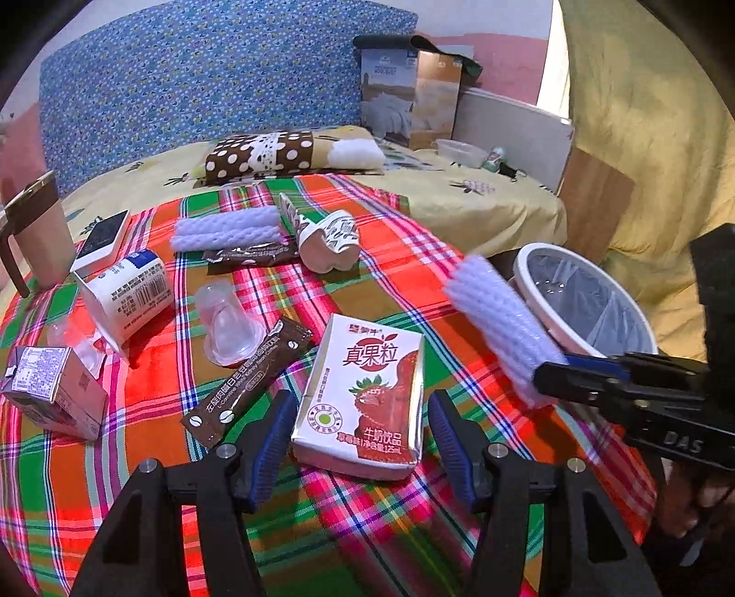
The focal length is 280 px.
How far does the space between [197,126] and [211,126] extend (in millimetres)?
67

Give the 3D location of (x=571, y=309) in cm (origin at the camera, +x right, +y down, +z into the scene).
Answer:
(35.0, -2.2, 38.7)

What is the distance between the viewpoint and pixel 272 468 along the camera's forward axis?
0.080 m

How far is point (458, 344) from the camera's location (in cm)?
19.2

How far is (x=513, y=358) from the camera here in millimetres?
152

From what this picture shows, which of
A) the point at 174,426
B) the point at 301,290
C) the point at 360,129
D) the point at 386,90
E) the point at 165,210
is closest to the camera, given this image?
the point at 174,426

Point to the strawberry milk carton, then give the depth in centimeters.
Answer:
[367, 391], 11.9 centimeters

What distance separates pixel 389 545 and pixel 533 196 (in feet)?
3.507

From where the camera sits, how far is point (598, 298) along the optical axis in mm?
341

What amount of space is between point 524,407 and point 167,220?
40.5 cm

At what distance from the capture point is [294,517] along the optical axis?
105mm

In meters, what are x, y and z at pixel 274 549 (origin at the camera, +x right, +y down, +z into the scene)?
(-0.040, 0.101, 0.091)

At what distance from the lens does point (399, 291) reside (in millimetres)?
222

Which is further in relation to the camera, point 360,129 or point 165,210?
point 360,129

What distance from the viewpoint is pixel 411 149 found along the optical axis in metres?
1.084

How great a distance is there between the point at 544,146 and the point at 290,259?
3.938 ft

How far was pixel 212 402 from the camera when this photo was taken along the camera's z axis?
0.438 feet

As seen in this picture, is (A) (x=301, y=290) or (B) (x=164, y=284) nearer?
(B) (x=164, y=284)
